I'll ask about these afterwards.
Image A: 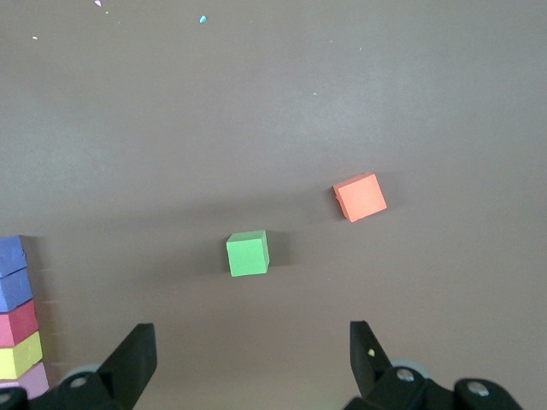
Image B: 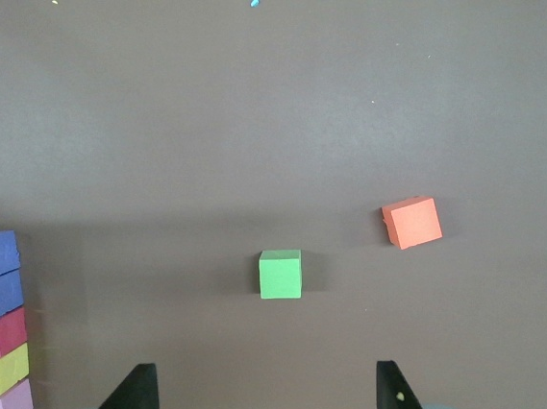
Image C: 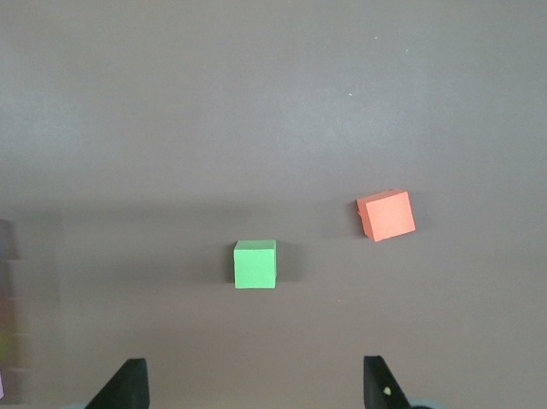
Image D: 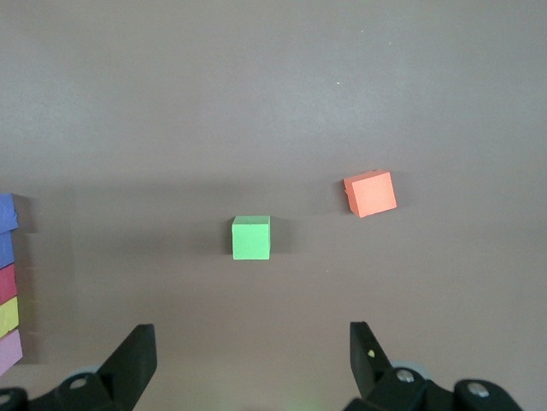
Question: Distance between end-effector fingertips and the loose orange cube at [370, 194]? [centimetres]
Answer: 39.6 cm, roughly.

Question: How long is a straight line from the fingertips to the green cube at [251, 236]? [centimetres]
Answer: The fingertips are 37.0 cm from the green cube at [251, 236].

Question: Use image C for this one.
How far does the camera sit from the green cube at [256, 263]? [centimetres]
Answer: Looks like 53.6 cm.

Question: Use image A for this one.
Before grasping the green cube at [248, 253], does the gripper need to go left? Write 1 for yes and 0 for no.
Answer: 1

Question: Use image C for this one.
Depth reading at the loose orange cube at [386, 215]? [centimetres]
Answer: The depth is 52.0 cm.

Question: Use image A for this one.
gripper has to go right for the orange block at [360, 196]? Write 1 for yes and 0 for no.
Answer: 1

